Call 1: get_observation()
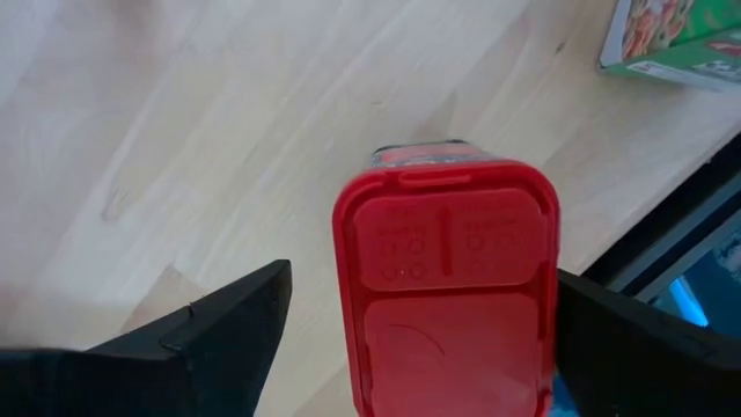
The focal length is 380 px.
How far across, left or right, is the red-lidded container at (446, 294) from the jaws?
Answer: 5mm right
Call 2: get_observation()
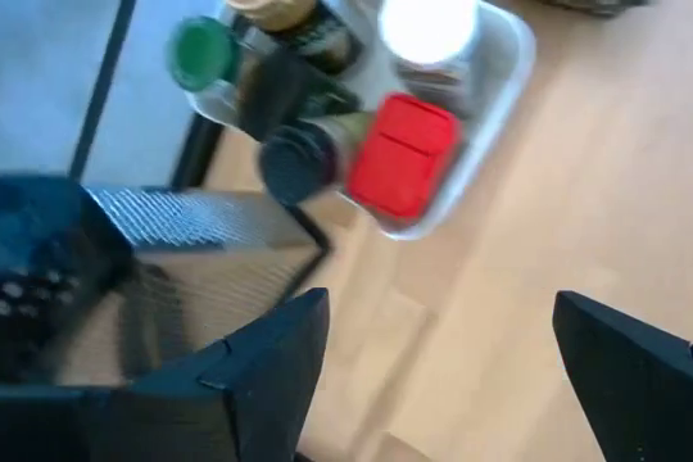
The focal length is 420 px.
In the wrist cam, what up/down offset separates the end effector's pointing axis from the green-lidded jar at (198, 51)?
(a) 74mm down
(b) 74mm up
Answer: b
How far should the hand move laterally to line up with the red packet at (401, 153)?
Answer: 11mm left
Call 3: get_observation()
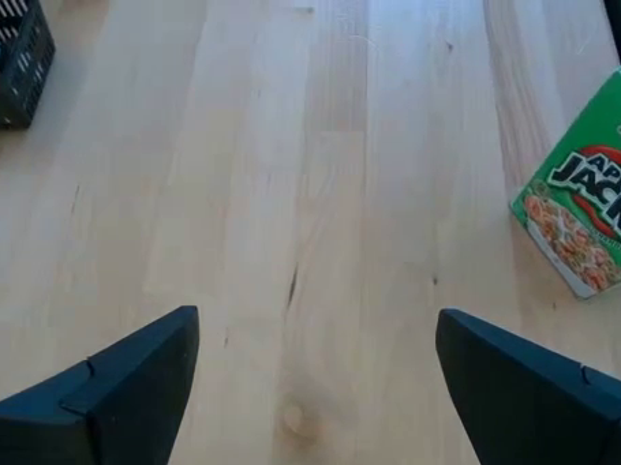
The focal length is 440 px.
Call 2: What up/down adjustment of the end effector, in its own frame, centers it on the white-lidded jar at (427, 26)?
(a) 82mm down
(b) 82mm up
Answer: b
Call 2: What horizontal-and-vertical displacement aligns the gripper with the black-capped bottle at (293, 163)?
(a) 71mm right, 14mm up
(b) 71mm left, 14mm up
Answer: b
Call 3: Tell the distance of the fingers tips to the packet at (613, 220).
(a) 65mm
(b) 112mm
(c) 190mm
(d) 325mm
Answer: c
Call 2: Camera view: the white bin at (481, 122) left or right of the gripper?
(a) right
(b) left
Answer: a
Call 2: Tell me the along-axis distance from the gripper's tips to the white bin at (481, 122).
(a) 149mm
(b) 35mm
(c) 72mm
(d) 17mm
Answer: a
